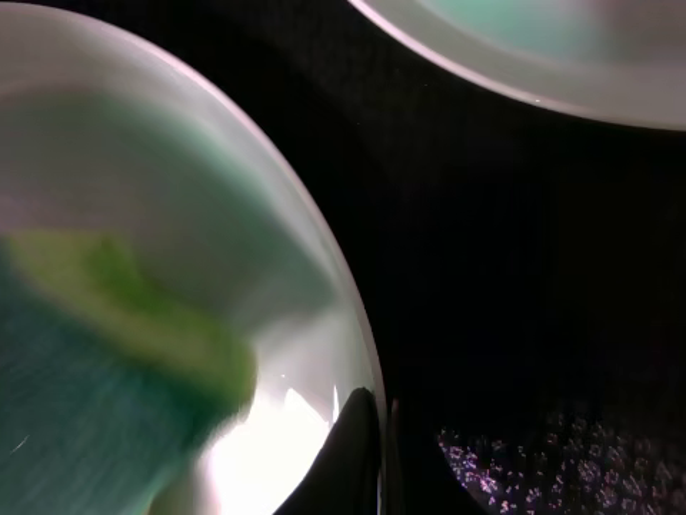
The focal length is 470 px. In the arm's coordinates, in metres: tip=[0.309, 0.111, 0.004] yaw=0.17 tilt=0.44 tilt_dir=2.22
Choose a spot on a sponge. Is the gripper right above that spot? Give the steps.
Sponge: pixel (77, 386)
Spot straight below the gripper: (378, 411)
Offset right in the picture ≈ -0.079 m
Offset up in the picture ≈ -0.001 m
Picture right, in the arm's axes = (cos(yaw), sin(yaw)) = (cos(0.17), sin(0.17)) = (0.986, 0.169)
Picture up, in the arm's axes = (-sin(yaw), cos(yaw)) = (-0.169, 0.986)
Move = offset right × picture right + offset up × picture up = -0.079 × (0.986, 0.169) + (-0.001) × (-0.169, 0.986) = (-0.078, -0.014) m
New position = tip + move = (0.309, 0.111) + (-0.078, -0.014) = (0.231, 0.097) m
Distance to move = √((-0.078)² + (-0.014)²) = 0.079 m
Lined up (within 0.02 m)? 0.079 ≥ 0.02, so no
